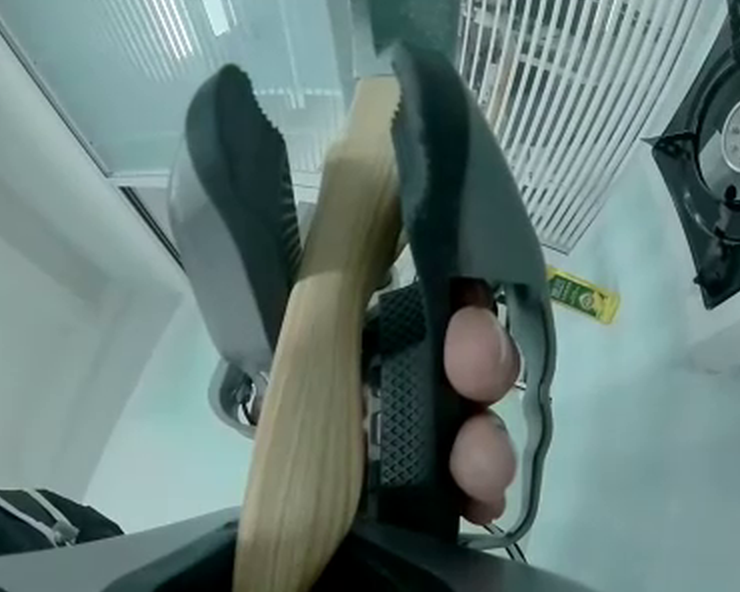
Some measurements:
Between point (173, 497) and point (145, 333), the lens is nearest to point (173, 497).
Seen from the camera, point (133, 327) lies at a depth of 1.8 metres.
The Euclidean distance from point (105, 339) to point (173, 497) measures 1.4 metres.
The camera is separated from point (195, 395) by 1.4 metres.
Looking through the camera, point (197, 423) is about 1.3 metres away.
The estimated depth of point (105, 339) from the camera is 1.7 metres.
